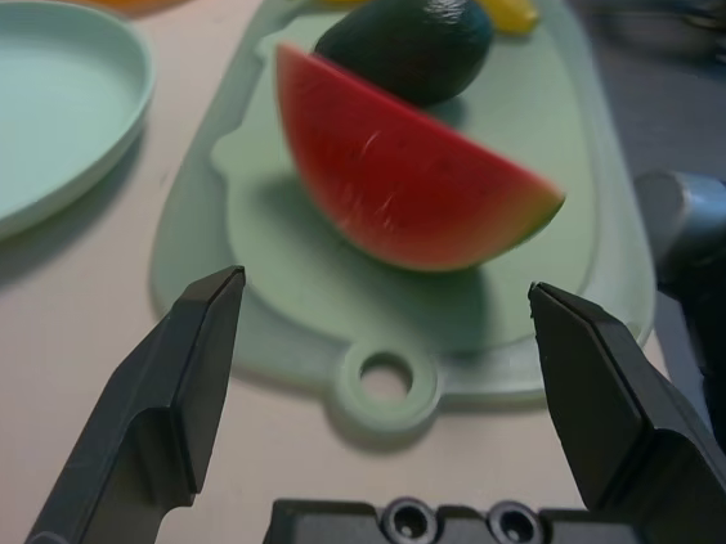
Can you tell if the watermelon wedge at [404, 175] is more than 10 centimetres away from the camera?
Answer: yep
what is distance between the point at [39, 86] and the point at [295, 211]
Measure in cm.
Answer: roughly 18.4 centimetres
distance camera the avocado
Measure in cm.
Answer: roughly 24.6 centimetres
Please compare the point at [690, 543] and the cutting mat at [576, 135] and say which is nearer to the camera.
Answer: the point at [690, 543]
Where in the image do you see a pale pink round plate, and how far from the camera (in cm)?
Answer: no pale pink round plate in this image
